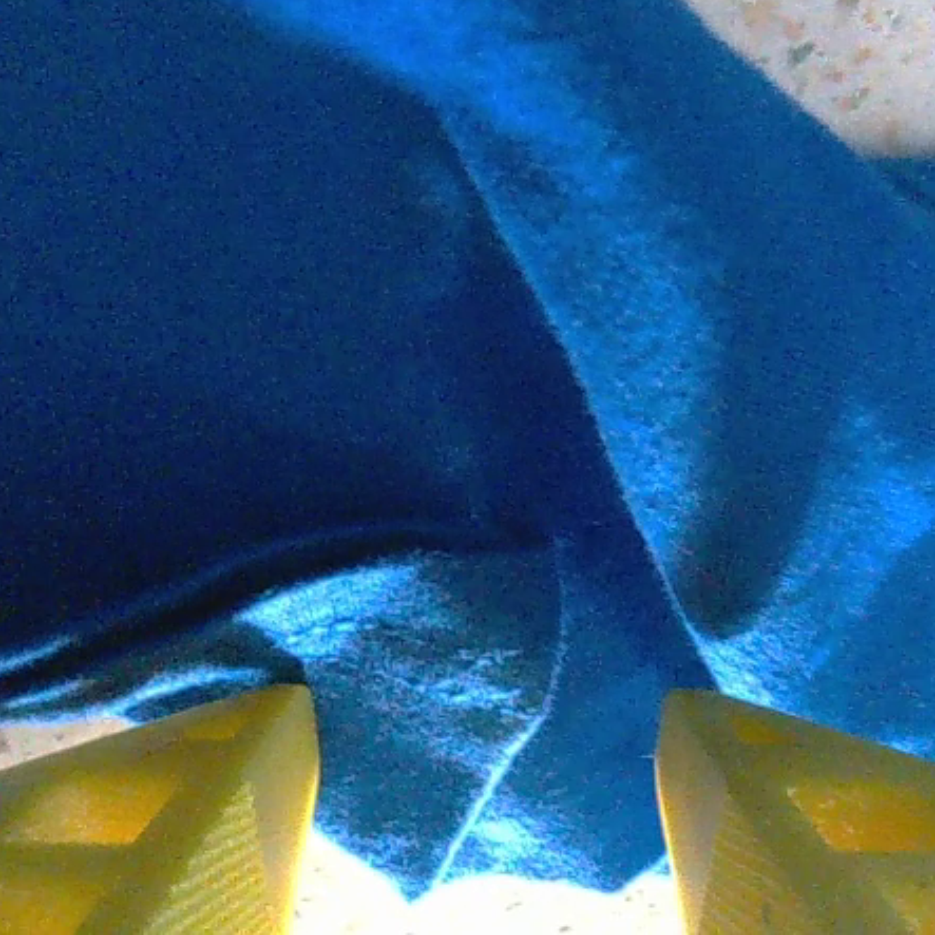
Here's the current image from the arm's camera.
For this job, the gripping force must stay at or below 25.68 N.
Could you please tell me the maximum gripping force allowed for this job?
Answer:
The maximum gripping force allowed is 25.68 N.
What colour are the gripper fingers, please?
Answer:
Yellow
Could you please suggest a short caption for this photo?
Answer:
Gripper over folded blue fabric
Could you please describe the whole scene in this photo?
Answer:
A large piece of blue fabric lies in loose folds over a pale, speckled surface, filling most of the view. Two yellow gripper fingers reach in from the bottom corners, with part of the fabric between them.
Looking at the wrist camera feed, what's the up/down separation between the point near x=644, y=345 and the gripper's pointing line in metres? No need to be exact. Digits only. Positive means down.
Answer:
-0.04
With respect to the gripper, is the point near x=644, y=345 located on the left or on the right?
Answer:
right
